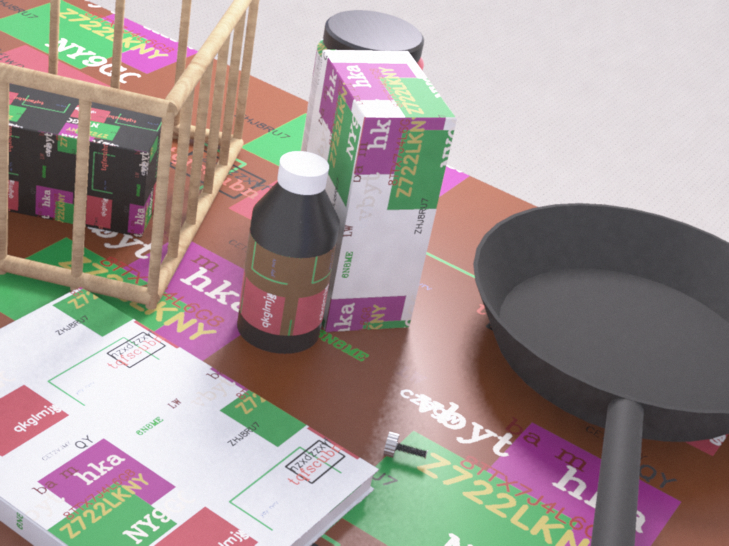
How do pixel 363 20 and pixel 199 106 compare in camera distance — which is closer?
pixel 199 106

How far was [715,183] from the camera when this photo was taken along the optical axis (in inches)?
103.95

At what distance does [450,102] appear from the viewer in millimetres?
2754

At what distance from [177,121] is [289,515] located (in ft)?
1.44

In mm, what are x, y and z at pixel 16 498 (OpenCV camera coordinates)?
(-180, 117, 672)

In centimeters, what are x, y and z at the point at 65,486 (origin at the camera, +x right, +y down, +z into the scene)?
(-15.8, 11.3, 68.4)

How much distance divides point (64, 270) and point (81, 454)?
0.592 ft

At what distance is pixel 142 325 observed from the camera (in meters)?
0.81

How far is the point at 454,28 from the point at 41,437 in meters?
2.51

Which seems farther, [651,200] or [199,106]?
[651,200]

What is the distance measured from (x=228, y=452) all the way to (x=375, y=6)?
2514mm

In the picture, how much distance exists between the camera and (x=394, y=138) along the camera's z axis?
78.7 cm

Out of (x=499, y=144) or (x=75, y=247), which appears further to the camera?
(x=499, y=144)

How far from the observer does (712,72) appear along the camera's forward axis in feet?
10.26

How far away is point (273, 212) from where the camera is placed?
31.06 inches

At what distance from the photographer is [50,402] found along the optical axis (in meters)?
0.74

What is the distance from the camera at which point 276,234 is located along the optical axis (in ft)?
2.58
